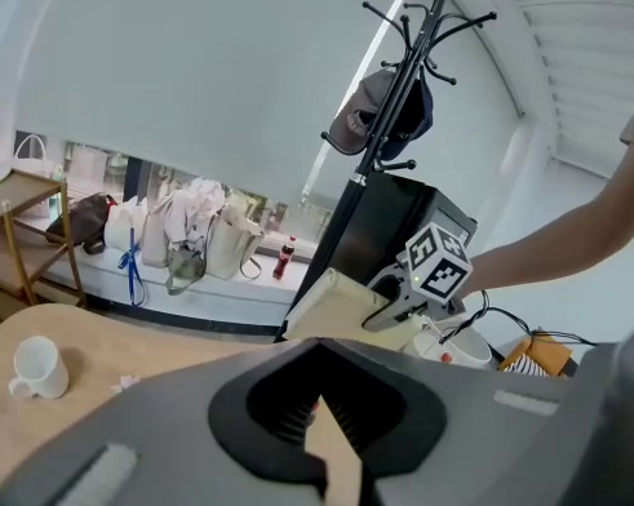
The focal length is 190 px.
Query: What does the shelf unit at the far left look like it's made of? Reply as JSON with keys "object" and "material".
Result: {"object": "shelf unit", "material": "wood"}
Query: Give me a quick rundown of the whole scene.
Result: It's an indoor room with pale walls, seen past a grey and black gripper in the foreground. Bags and a bottle of dark drink with a red label sit along a ledge at the back, and a black coat stand holds a couple of caps. On the right, someone's arm reaches in by a device carrying a cube with black and white markers.
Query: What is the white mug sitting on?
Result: The white mug is on the light wooden table.
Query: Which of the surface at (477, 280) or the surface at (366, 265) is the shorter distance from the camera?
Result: the surface at (477, 280)
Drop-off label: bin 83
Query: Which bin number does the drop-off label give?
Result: Bin 83
